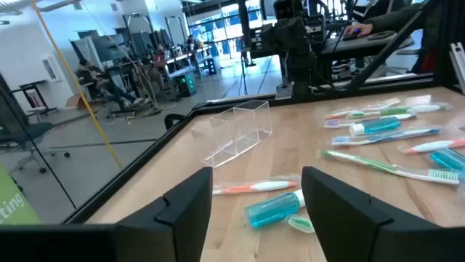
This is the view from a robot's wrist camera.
- Up/down (gripper camera) from the gripper axis to the toothbrush seen at (437,175): down
- TCP to the toothbrush seen at (437,175) along tool axis: 17.7 centimeters
- the toothbrush seen at (437,175) side relative to gripper (left/right): right
